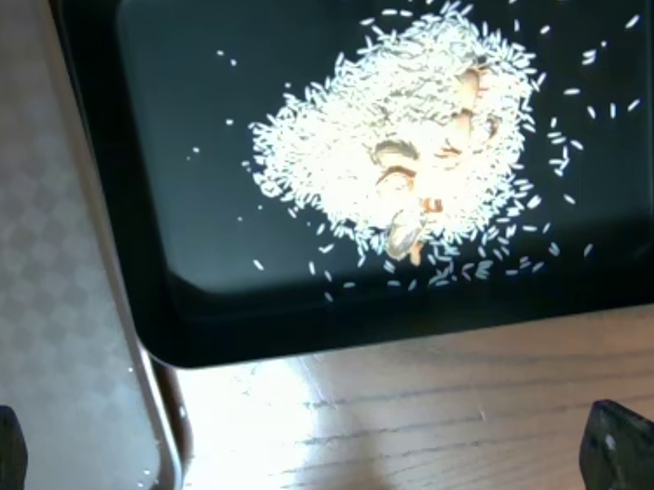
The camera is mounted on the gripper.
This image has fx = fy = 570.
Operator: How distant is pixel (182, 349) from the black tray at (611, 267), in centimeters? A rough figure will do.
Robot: 22 cm
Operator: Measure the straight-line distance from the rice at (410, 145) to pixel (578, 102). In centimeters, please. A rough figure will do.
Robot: 9 cm
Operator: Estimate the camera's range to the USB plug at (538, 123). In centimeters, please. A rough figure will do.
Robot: not in this picture
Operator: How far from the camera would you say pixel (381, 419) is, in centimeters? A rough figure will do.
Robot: 32 cm
